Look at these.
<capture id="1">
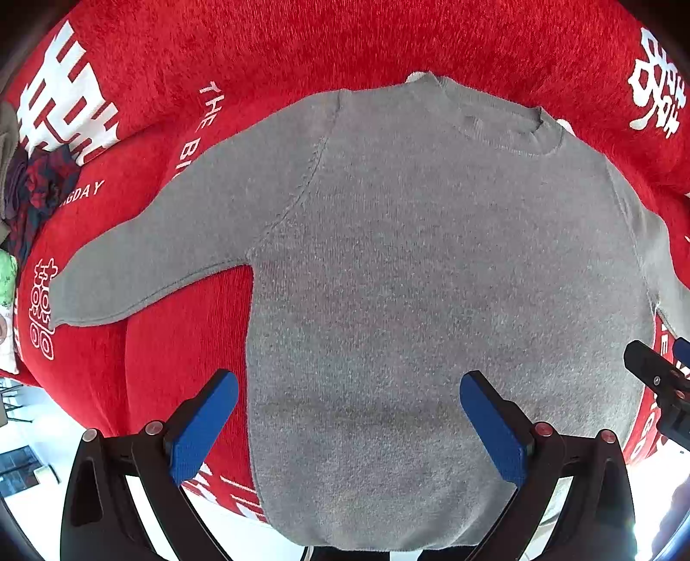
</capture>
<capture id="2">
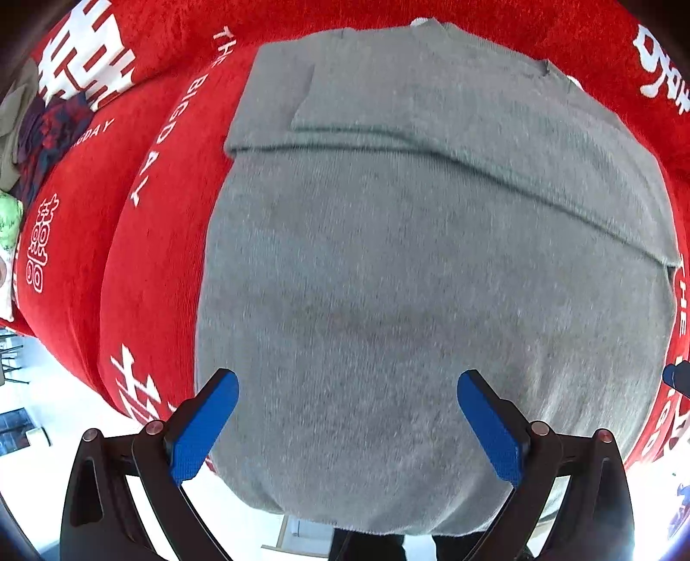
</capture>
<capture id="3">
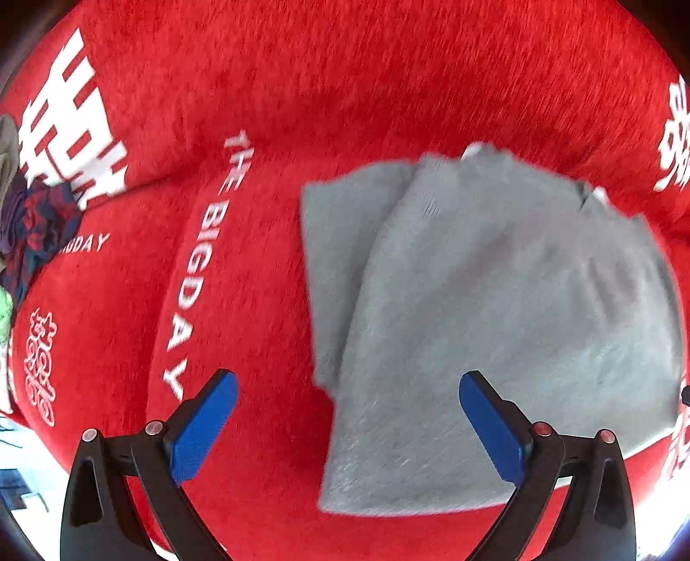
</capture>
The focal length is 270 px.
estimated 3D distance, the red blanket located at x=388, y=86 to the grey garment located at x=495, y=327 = 21 cm.
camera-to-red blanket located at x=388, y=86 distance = 17 cm.
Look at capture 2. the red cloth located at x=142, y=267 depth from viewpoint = 18 cm.
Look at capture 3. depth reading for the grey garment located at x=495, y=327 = 16 cm.
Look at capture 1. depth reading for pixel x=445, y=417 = 16 cm.
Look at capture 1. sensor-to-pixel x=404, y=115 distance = 20 cm.
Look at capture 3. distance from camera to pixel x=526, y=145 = 20 cm.
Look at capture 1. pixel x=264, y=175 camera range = 20 cm.
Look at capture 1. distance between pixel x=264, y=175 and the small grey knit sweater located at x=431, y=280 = 15 cm.
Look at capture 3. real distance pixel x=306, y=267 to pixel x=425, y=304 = 8 cm.
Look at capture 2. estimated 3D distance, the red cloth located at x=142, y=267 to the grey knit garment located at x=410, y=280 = 21 cm.
